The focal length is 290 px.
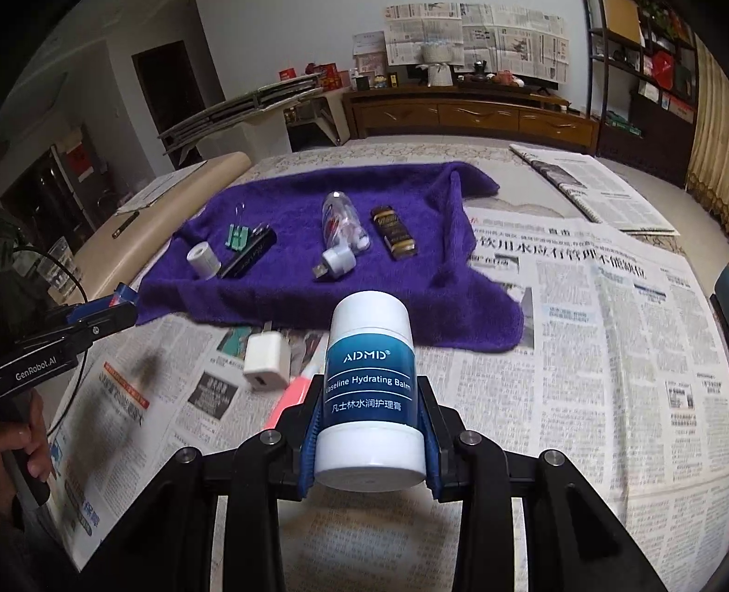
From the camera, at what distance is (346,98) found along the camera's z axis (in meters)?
1.735

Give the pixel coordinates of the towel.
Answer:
(290, 277)

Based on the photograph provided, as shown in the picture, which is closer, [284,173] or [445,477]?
[445,477]

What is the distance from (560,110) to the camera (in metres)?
1.313

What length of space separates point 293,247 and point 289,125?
83.99 inches

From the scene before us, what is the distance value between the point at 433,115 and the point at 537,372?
202.0 centimetres

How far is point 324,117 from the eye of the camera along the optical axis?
5.991 ft

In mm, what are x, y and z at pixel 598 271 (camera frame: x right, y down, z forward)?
(207, -26, 190)

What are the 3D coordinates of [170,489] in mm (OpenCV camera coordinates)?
(-51, 49, 48)

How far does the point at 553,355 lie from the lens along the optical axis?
157 millimetres

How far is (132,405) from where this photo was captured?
0.185 metres

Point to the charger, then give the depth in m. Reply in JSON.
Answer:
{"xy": [267, 360], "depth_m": 0.165}

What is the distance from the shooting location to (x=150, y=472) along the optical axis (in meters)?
0.140

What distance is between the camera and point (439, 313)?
16.6 cm

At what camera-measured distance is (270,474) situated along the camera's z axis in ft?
0.204

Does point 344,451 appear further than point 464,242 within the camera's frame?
No

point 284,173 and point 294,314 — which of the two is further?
point 284,173

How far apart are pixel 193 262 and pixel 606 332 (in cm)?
38.1

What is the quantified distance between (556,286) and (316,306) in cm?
18.9
